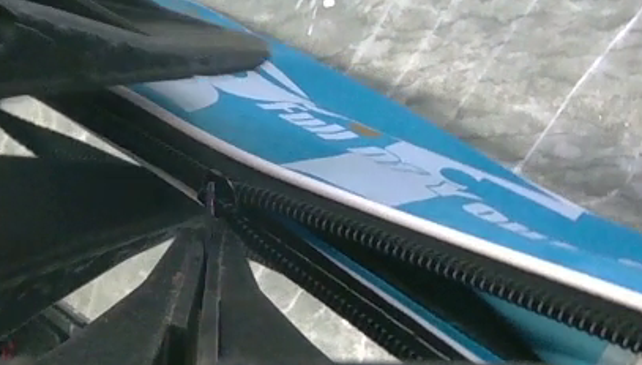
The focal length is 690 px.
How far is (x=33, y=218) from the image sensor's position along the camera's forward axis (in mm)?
150

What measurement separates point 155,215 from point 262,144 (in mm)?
31

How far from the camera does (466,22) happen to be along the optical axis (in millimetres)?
338

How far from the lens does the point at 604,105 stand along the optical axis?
303 mm

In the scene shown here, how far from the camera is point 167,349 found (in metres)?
0.079

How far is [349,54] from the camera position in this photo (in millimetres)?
376

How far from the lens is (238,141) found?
0.506 ft

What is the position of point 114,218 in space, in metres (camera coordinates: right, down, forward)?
(-0.049, 0.009, 0.156)

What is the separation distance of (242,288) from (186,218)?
2.32 inches

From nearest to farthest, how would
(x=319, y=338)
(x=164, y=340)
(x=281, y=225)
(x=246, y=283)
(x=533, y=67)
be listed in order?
(x=164, y=340), (x=246, y=283), (x=281, y=225), (x=533, y=67), (x=319, y=338)

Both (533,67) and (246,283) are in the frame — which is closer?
(246,283)

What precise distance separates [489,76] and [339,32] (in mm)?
90

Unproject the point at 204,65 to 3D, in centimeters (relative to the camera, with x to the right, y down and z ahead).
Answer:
(-2.7, -2.6, 15.2)

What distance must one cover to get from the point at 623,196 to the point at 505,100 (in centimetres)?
6.5

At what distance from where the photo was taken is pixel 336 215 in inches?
5.42

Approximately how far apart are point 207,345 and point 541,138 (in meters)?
0.261

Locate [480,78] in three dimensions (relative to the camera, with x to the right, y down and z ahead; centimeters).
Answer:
(7.4, -4.9, 33.3)

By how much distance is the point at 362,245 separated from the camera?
5.45 inches

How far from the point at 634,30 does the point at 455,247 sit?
0.212 m

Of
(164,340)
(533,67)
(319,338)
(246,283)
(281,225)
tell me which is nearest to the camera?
(164,340)

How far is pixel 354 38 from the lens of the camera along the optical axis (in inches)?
14.73

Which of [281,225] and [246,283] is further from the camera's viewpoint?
[281,225]
